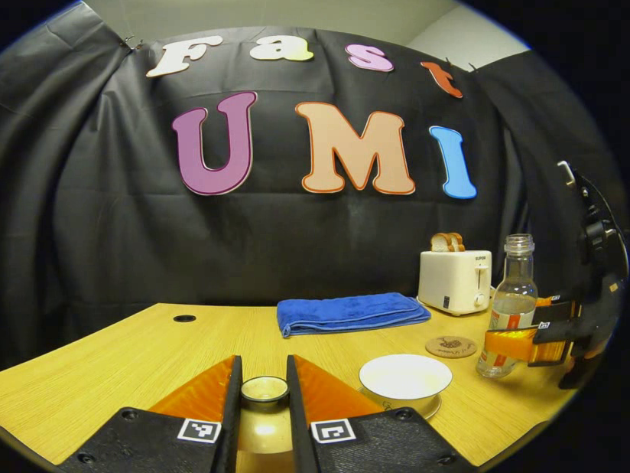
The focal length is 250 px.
deeper object, the surface at (x=397, y=97) vs the surface at (x=248, y=341) ... surface at (x=397, y=97)
farther of the wooden table seen at (x=97, y=368) and the surface at (x=56, y=233) ... surface at (x=56, y=233)
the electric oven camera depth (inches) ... No electric oven visible.
lens-to-round coaster distance (inches) ... 12.1
folded blue towel (x, y) ... (x=349, y=314)
